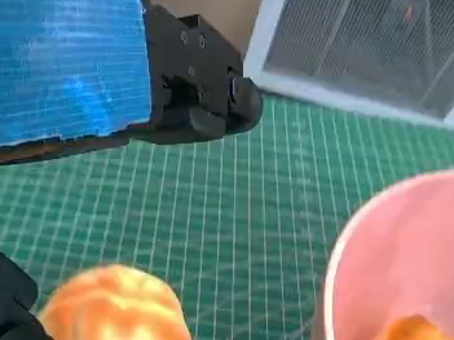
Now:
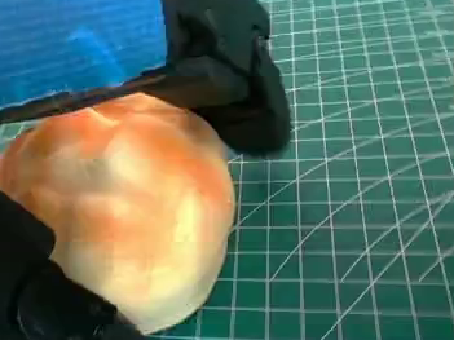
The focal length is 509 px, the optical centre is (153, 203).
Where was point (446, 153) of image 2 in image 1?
[299, 305]
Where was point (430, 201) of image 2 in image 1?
[286, 335]
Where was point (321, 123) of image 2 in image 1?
[232, 268]
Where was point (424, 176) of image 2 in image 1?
[285, 318]
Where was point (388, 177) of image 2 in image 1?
[266, 316]
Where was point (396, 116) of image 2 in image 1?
[275, 273]
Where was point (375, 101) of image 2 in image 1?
[265, 259]
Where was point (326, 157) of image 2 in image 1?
[233, 294]
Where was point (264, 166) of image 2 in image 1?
[196, 293]
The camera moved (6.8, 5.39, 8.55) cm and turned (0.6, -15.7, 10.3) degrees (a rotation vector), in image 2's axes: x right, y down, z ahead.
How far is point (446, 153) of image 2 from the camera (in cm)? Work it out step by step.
In image 1: (299, 305)
Lens distortion: small
With the camera's turn undone = (299, 305) rotated by (-0.6, 15.7, -10.3) degrees = (487, 279)
Parallax in y = 279 - 153 = 126 px
Pixels from centre = 279 - 203 = 76 px
Depth = (focal length * move down - pixels from centre * move ahead) / parallax = (509 * 5.39 - 76 * 8.55) / 126 = (2743.51 - 649.8) / 126 = 2093.71 / 126 = 16.6 cm
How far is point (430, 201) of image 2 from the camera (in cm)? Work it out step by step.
In image 1: (286, 335)
Lens distortion: small
With the camera's turn undone = (286, 335) rotated by (-0.6, 15.7, -10.3) degrees = (477, 315)
Parallax in y = 315 - 201 = 114 px
Pixels from centre = 315 - 203 = 112 px
Depth = (focal length * move down - pixels from centre * move ahead) / parallax = (509 * 5.39 - 112 * 8.55) / 114 = (2743.51 - 957.6) / 114 = 1785.91 / 114 = 15.7 cm
